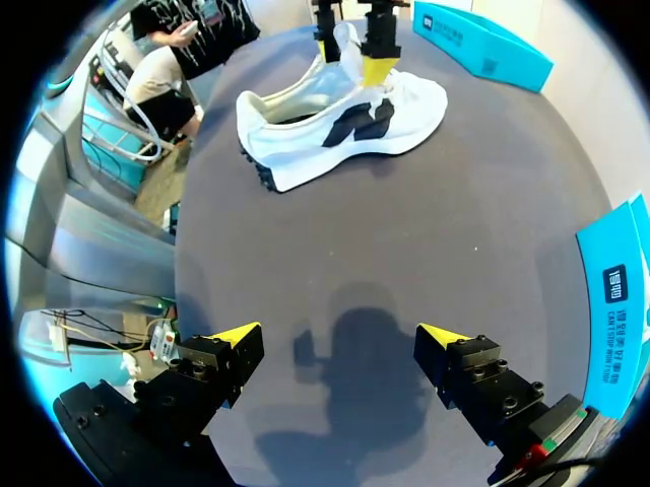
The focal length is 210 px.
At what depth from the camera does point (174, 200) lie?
50.36 inches

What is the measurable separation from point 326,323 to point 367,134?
0.704 feet

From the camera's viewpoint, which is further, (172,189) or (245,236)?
(172,189)

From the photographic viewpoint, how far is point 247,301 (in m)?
0.227

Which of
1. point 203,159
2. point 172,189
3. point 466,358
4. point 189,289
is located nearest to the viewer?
point 466,358

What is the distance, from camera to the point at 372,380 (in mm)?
190

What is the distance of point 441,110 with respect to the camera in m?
0.224

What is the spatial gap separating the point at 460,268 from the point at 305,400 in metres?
0.225

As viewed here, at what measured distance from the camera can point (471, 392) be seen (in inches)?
1.95

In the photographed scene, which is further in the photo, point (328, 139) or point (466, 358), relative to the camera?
point (328, 139)

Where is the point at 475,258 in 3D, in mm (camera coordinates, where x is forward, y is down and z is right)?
(209, 10, 156)

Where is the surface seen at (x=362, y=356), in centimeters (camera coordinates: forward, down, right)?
(19.9, 10.9, 2.3)

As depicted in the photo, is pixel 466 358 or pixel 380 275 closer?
pixel 466 358

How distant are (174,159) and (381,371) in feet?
7.398

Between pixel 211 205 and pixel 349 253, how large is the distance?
0.705ft

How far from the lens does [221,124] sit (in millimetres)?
324

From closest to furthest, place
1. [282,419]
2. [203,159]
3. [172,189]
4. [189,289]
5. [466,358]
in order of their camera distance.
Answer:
[466,358], [282,419], [189,289], [203,159], [172,189]

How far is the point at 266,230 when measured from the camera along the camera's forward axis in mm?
247

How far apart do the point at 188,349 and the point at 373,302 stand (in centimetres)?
17.9

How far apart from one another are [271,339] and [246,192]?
193 millimetres

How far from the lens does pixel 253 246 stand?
9.61 inches

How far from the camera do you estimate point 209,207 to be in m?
0.270

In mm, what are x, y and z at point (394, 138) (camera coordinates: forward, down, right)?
(234, -139, 69)
